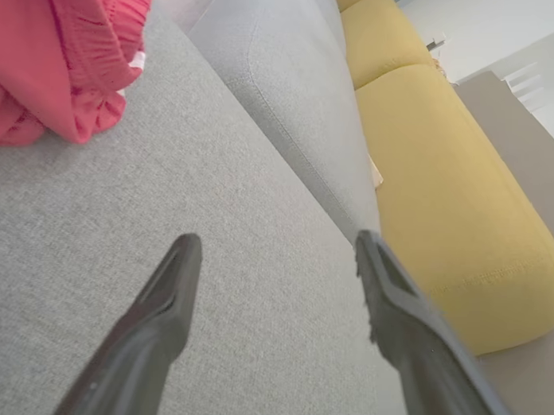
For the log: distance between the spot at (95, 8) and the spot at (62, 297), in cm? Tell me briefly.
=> Estimated: 11.6 cm.
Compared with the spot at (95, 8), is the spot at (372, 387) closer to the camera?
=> no
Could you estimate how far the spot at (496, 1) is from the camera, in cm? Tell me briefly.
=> Estimated at 224.0 cm.
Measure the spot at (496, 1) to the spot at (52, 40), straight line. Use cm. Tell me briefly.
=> I get 275.2 cm.
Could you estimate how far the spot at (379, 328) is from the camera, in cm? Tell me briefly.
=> Close to 8.3 cm.
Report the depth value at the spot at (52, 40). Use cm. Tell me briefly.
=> 14.6 cm from the camera.
